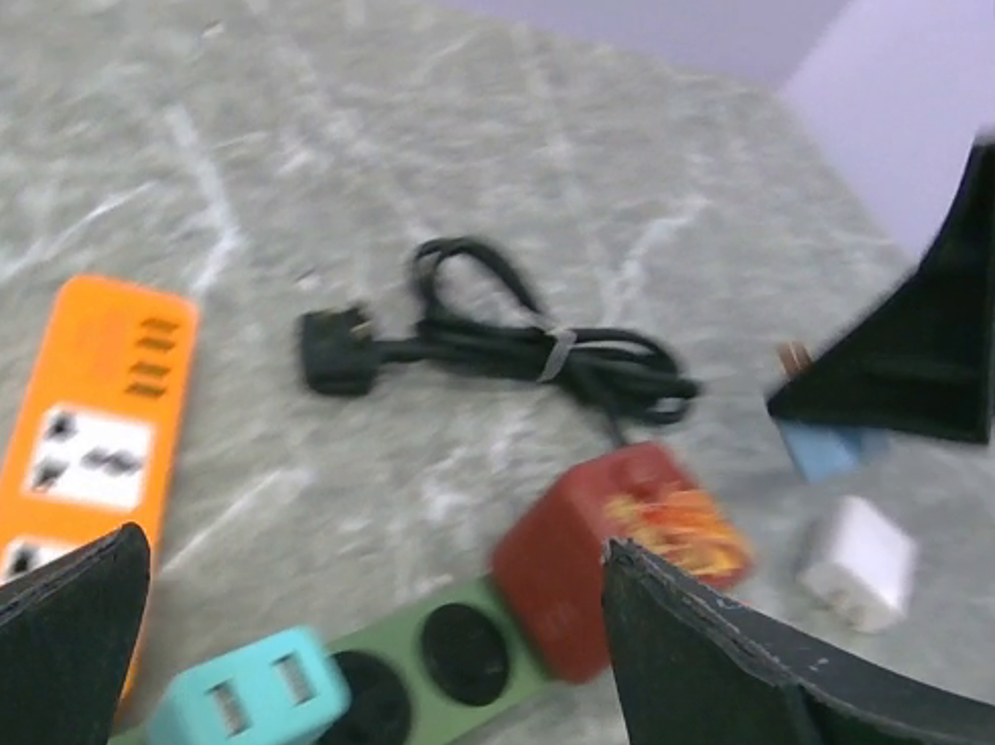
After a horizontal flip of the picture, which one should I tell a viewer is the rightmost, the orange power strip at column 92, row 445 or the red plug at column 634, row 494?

The orange power strip.

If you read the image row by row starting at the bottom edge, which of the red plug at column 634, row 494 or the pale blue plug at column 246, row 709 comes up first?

The pale blue plug.

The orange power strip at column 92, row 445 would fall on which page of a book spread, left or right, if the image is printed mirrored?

Right.

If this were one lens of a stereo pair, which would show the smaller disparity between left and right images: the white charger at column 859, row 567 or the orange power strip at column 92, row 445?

The white charger.

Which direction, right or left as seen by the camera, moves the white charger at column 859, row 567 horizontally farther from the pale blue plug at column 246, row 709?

Right.

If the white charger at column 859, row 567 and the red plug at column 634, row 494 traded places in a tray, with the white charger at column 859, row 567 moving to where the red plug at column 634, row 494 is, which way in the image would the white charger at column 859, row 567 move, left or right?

Left.

